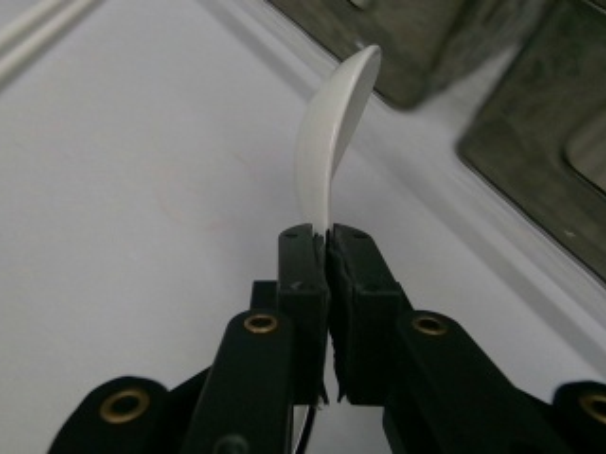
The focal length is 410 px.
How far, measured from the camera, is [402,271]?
157 mm

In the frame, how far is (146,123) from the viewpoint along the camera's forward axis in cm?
17.8

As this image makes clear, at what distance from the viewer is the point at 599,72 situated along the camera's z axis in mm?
129

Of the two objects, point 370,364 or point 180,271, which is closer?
point 370,364

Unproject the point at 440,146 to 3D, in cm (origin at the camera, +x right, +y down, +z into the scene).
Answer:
(6.1, -3.6, 18.8)

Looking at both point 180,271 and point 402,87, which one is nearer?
point 180,271

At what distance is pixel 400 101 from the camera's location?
192 millimetres

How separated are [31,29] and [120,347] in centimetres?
17.1

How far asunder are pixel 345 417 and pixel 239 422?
0.088 meters

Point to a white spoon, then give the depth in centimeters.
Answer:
(332, 133), 10.8 centimeters

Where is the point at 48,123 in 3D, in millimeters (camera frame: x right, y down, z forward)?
(-111, -45, 172)

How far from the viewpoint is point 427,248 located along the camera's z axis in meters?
0.163

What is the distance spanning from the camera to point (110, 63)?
192 millimetres

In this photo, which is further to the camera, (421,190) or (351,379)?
(421,190)

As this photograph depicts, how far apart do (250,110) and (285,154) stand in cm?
2.9

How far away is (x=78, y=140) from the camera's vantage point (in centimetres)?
17.0

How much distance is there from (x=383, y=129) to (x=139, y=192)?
110mm

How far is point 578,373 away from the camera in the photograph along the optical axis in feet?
0.481
